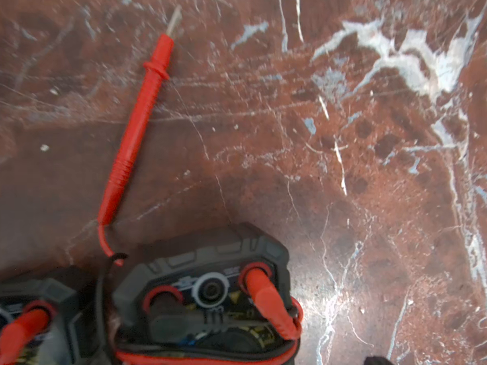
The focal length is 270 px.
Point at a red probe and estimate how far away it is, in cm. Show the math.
Position in the image: (156, 75)
Opposite edges: (101, 247), (175, 8)
Apparent size = √((175 - 101)² + (247 - 8)²) = 250 px
Real size ≈ 11.5 cm
Distance from the camera = focal length · real size / apparent size = 270 · 11.5 / 250 = 12.4 cm
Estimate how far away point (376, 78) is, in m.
0.14
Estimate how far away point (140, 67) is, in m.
0.13
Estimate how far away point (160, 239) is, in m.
0.14
